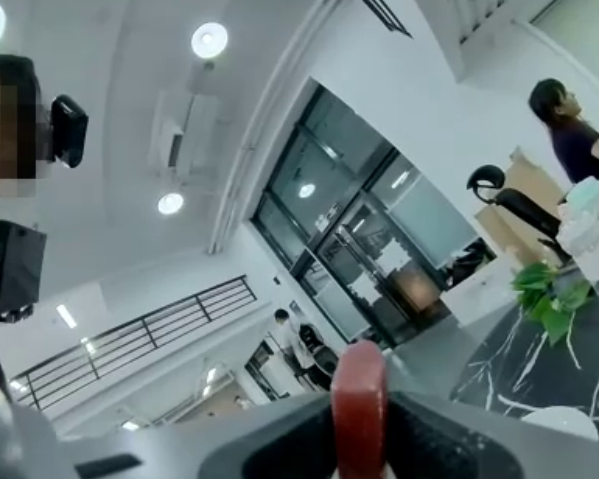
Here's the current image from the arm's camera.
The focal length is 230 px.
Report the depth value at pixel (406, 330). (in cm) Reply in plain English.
The z-distance from the camera to pixel (406, 330) is 365.6 centimeters.
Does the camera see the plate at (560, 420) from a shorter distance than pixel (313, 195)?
yes
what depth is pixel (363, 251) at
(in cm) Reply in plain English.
From where the picture was taken, pixel (363, 251) is about 403.9 centimeters away.
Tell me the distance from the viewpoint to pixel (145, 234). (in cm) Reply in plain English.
The estimated depth of pixel (145, 234) from the camera is 579.5 centimeters.
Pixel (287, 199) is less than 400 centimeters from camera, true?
no
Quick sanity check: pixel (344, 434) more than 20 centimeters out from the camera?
no
